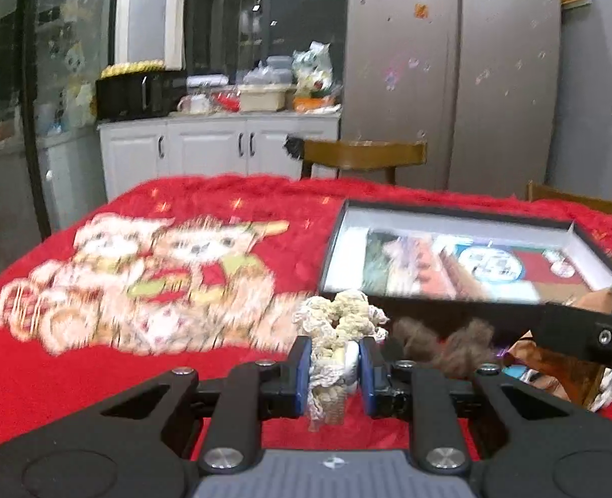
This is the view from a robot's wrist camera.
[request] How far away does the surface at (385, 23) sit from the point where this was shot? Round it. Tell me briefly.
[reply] Depth: 124 cm.
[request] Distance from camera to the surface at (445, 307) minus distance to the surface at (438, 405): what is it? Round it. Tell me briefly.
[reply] Around 19 cm deeper.
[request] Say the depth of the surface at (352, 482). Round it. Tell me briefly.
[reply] 5 cm, roughly.
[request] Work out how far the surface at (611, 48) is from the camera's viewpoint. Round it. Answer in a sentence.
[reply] It's roughly 91 cm from the lens.
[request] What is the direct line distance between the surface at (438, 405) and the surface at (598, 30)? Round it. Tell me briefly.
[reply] Close to 170 cm.
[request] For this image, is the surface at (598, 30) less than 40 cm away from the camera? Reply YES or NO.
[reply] NO
